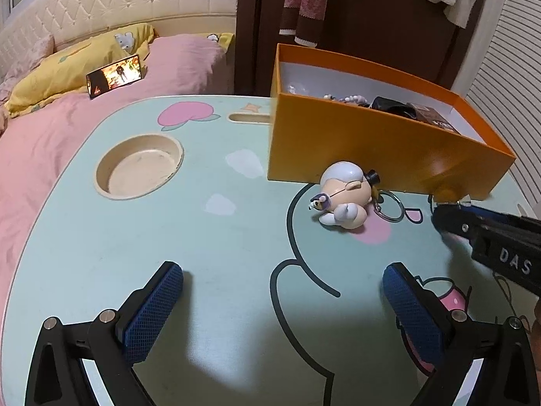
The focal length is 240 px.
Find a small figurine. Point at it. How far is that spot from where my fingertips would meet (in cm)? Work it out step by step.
Where the fingertips would meet: at (281, 259), depth ≈ 13.1 cm
Small figurine: at (346, 193), depth ≈ 13.5 cm
Ahead = object depth - fingertip depth = 13.5 - 13.1 = 0.4 cm
Right of the fingertips ≈ 3.8 cm
Down from the fingertips ≈ -3.7 cm
Total distance = √(ahead² + right² + down²) = √(0.4² + 3.8² + (-3.7)²) = 5.3 cm
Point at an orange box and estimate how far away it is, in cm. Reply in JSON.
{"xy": [314, 132], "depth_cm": 13.6}
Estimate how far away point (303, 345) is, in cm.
10.0
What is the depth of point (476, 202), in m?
0.191
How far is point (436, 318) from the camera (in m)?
0.063
